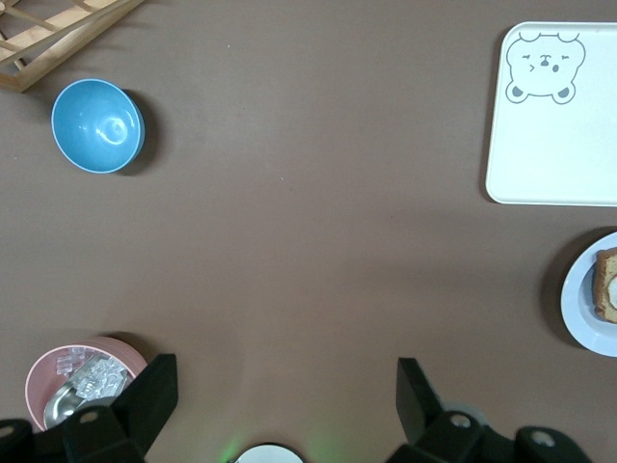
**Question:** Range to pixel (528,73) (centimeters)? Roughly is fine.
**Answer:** 56 centimeters

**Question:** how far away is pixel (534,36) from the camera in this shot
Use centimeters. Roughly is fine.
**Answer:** 55 centimeters

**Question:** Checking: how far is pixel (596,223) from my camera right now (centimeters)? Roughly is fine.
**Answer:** 60 centimeters

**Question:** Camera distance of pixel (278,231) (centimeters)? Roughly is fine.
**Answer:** 62 centimeters

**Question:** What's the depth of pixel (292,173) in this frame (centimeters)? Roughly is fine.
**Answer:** 60 centimeters

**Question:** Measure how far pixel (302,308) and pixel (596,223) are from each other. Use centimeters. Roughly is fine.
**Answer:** 50 centimeters

